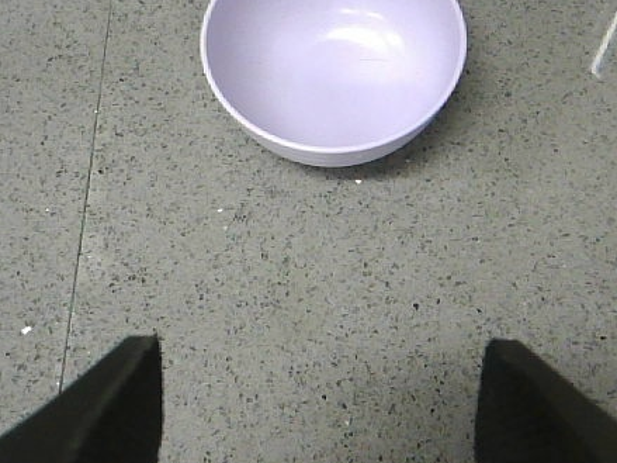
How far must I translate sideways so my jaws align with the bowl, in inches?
0.3 inches to the right

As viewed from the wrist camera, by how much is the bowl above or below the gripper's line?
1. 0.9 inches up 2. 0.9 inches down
1

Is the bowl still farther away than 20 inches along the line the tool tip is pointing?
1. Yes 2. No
2

